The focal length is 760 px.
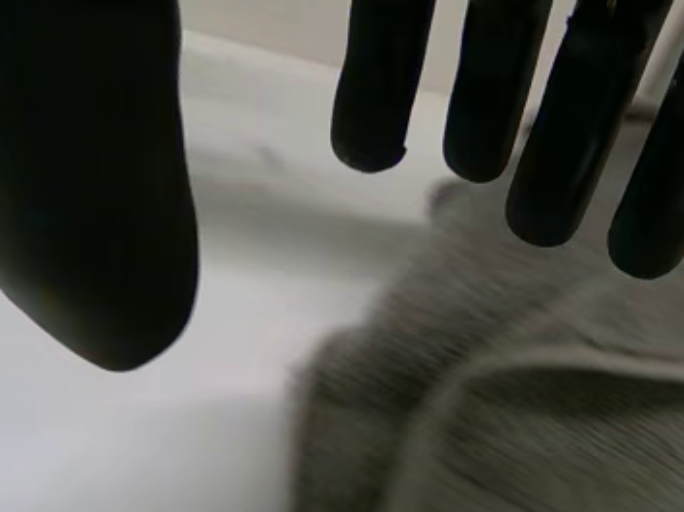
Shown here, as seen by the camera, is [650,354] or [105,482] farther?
[650,354]

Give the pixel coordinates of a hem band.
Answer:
(661, 379)

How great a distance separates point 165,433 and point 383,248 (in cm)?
18.4

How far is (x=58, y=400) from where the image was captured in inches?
7.72

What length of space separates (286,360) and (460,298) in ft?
0.19

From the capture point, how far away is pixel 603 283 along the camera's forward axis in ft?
0.77

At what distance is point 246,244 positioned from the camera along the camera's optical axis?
12.56 inches

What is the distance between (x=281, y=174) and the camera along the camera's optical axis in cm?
40.0

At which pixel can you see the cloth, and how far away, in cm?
[621,497], 19.7 cm

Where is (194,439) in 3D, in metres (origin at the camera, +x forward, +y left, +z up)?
(0.198, 0.038, -0.047)

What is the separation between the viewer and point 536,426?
8.02 inches

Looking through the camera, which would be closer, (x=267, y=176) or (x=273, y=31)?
(x=267, y=176)

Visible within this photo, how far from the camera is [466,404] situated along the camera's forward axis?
0.668 feet

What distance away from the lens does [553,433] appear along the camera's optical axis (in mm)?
204

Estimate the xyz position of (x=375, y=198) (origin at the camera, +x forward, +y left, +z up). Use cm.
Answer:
(41.8, -1.9, 3.1)

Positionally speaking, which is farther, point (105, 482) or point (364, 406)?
point (364, 406)

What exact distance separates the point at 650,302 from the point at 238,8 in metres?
0.52

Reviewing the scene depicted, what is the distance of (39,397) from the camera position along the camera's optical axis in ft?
0.64

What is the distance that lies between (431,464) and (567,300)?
70mm
